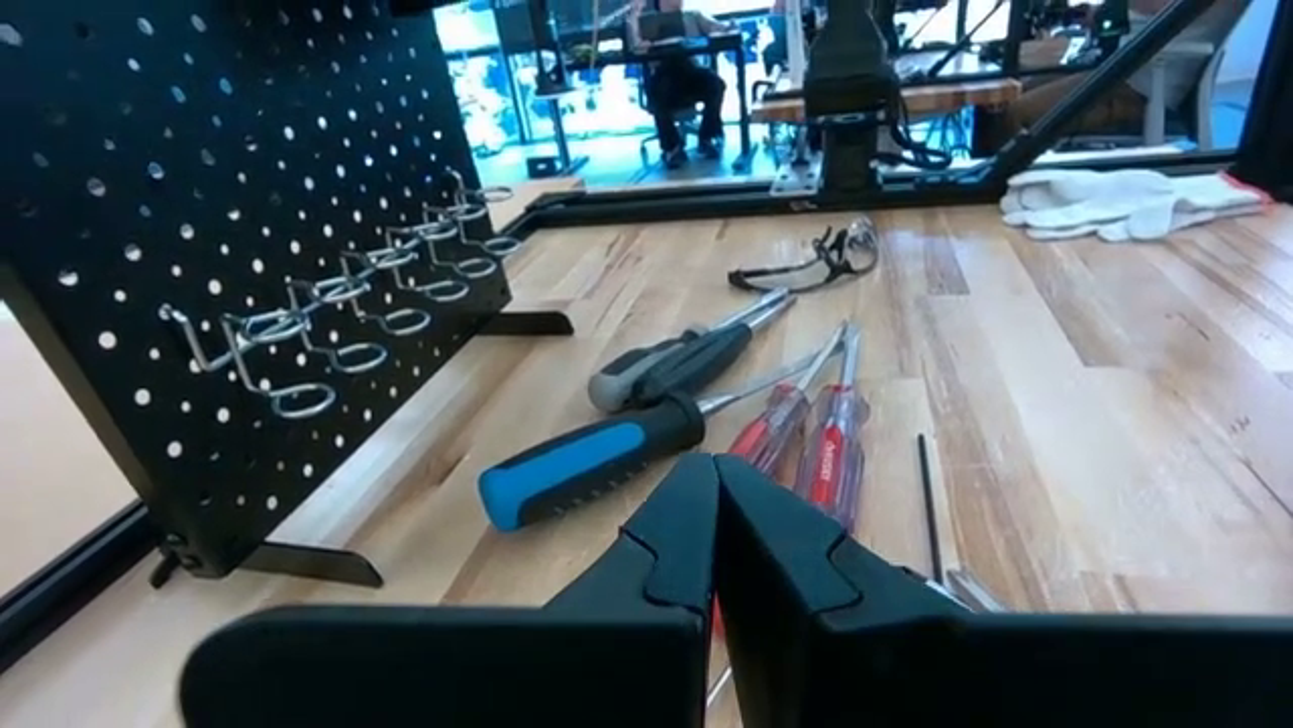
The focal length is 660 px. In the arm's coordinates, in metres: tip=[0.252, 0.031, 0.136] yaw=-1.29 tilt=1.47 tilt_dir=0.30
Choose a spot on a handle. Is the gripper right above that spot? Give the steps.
Handle: pixel (580, 464)
Spot straight below the gripper: below the picture
Offset right in the picture ~ -0.065 m
Offset up in the picture ~ 0.187 m
Picture right, in the arm's axes = (cos(yaw), sin(yaw)) = (cos(-1.29), sin(-1.29)) = (0.277, -0.961)
Picture up, in the arm's axes = (-sin(yaw), cos(yaw)) = (0.961, 0.277)
Move = offset right * picture right + offset up * picture up = -0.065 * (0.277, -0.961) + 0.187 * (0.961, 0.277) = (0.162, 0.114) m
Goal = tip + move = (0.252, 0.031) + (0.162, 0.114) = (0.414, 0.145) m
Length of the move = sqrt(0.162**2 + 0.114**2) = 0.198 m
Lined up (within 0.02 m)? 0.198 >= 0.02, so no
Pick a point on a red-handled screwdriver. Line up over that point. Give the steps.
Red-handled screwdriver: pixel (829, 478)
Spot straight below the gripper: below the picture
Offset right in the picture ~ 0.057 m
Offset up in the picture ~ 0.177 m
Picture right, in the arm's axes = (cos(yaw), sin(yaw)) = (cos(-1.29), sin(-1.29)) = (0.277, -0.961)
Picture up, in the arm's axes = (-sin(yaw), cos(yaw)) = (0.961, 0.277)
Move = offset right * picture right + offset up * picture up = 0.057 * (0.277, -0.961) + 0.177 * (0.961, 0.277) = (0.186, -0.006) m
Goal = tip + move = (0.252, 0.031) + (0.186, -0.006) = (0.438, 0.025) m
Length of the move = sqrt(0.186**2 + (-0.006)**2) = 0.186 m
Already lined up (within 0.02 m)? 0.186 >= 0.02, so no
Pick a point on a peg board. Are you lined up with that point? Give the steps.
Peg board: pixel (235, 130)
Spot straight below the gripper: below the picture
Offset right in the picture ~ -0.198 m
Offset up in the picture ~ 0.227 m
Picture right, in the arm's axes = (cos(yaw), sin(yaw)) = (cos(-1.29), sin(-1.29)) = (0.277, -0.961)
Picture up, in the arm's axes = (-sin(yaw), cos(yaw)) = (0.961, 0.277)
Move = offset right * picture right + offset up * picture up = -0.198 * (0.277, -0.961) + 0.227 * (0.961, 0.277) = (0.163, 0.253) m
Goal = tip + move = (0.252, 0.031) + (0.163, 0.253) = (0.415, 0.284) m
Length of the move = sqrt(0.163**2 + 0.253**2) = 0.301 m
Lined up (within 0.02 m)? 0.301 >= 0.02, so no
